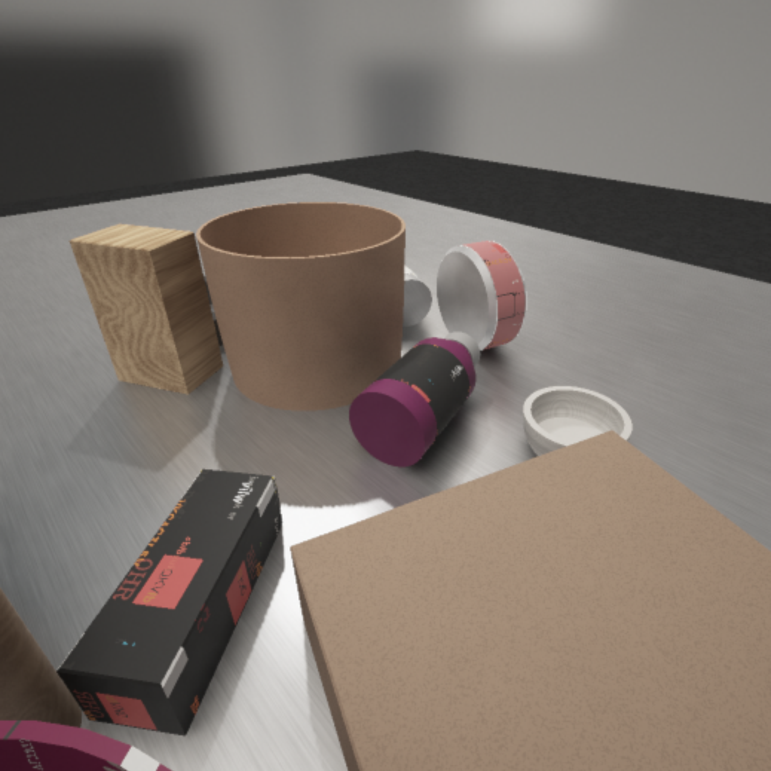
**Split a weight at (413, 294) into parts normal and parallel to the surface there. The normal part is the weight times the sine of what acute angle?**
0 deg

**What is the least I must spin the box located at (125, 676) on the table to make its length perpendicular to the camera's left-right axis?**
11 deg

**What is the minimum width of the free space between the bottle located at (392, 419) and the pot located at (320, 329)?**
16 mm

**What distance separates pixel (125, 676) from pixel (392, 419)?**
154 mm

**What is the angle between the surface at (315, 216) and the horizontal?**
90 deg

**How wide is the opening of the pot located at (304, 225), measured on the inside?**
133 mm

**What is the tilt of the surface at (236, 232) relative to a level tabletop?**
89 deg

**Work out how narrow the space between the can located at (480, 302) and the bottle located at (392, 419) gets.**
25 mm

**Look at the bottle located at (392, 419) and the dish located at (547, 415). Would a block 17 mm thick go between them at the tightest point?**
yes

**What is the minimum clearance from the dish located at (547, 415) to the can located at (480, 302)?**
65 mm

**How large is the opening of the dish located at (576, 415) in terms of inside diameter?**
54 mm

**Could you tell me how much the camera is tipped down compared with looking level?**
34 deg

